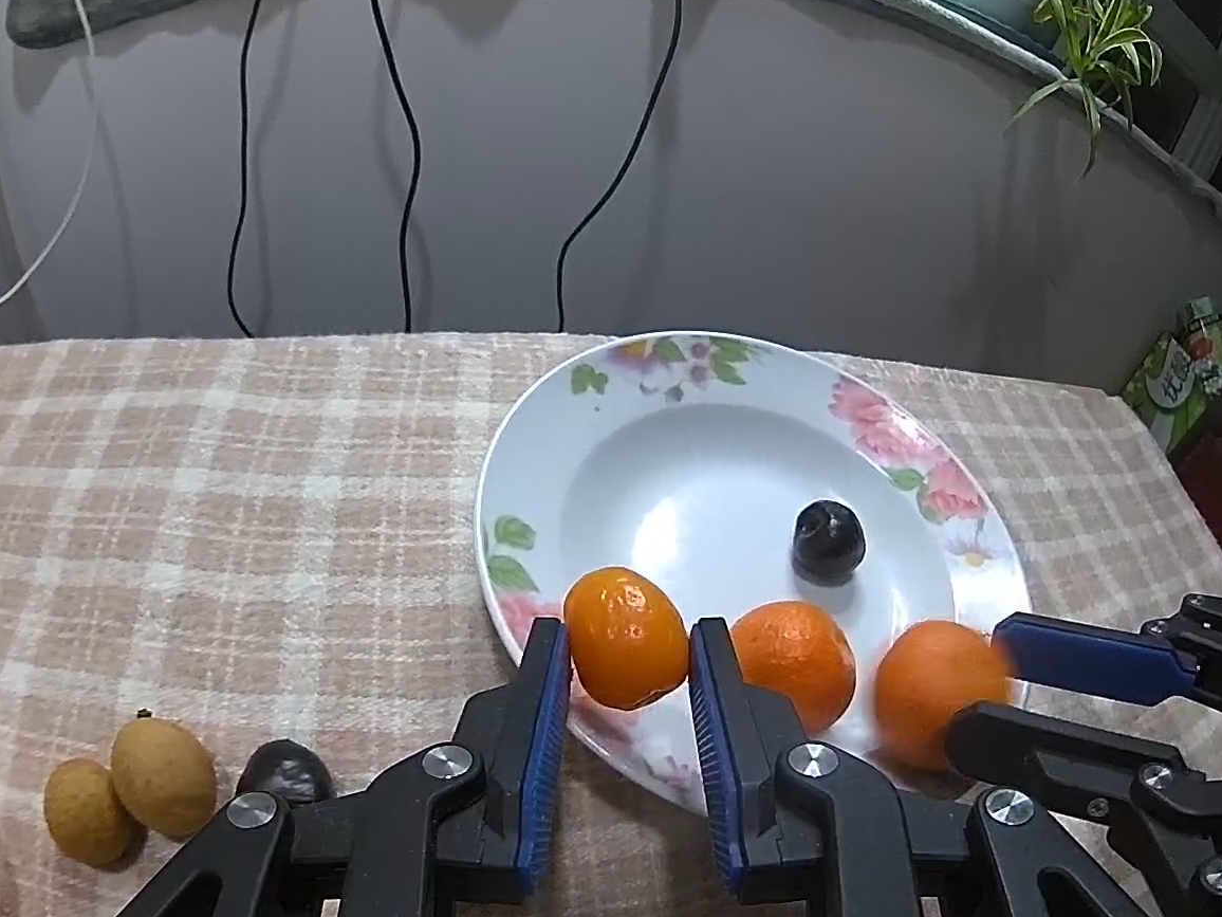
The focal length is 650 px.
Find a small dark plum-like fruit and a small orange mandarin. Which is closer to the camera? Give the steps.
Small dark plum-like fruit: at (830, 540), depth ≈ 19.8 cm
Small orange mandarin: at (627, 636), depth ≈ 11.5 cm
Comparison: 11.5 < 19.8
Closer to the camera: small orange mandarin
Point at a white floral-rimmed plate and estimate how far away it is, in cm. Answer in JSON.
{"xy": [537, 445], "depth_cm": 19.0}
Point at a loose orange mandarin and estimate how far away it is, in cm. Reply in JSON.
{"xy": [796, 662], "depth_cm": 14.9}
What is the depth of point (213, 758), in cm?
12.9
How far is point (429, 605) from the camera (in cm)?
17.8
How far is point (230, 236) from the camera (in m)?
0.360
